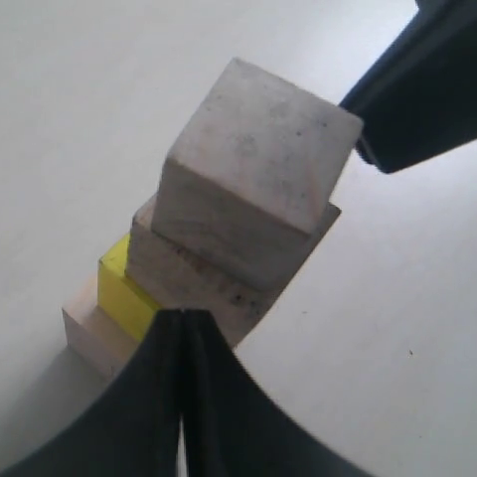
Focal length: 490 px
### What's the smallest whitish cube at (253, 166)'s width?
roughly 1.5in

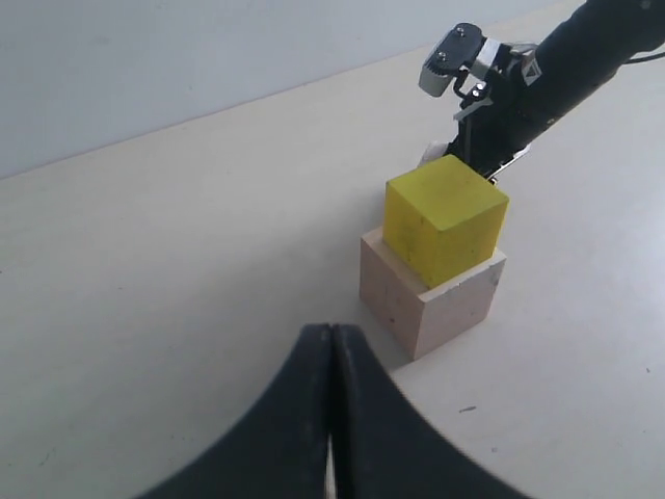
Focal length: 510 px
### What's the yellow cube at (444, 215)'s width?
roughly 3.5in

